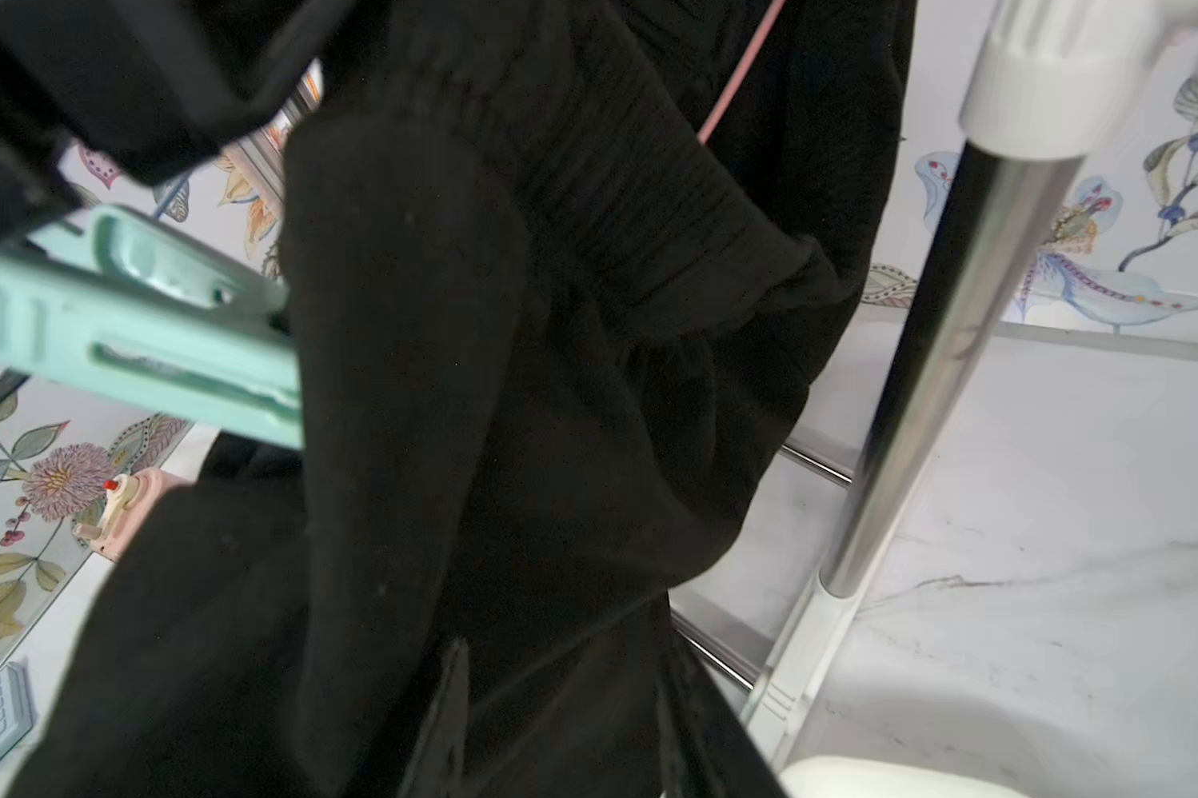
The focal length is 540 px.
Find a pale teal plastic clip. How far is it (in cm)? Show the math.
Location: (136, 316)
Edges: (86, 389), (138, 214)
Size in the image = √((138 − 86)² + (389 − 214)²) = 183 px
Physical size ≈ 2.4 cm
Depth = focal length × physical size ÷ size in the image = 540 × 2.4 ÷ 183 = 7.1 cm
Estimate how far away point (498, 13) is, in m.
0.065
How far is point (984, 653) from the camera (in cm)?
34.9
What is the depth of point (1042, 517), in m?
0.384
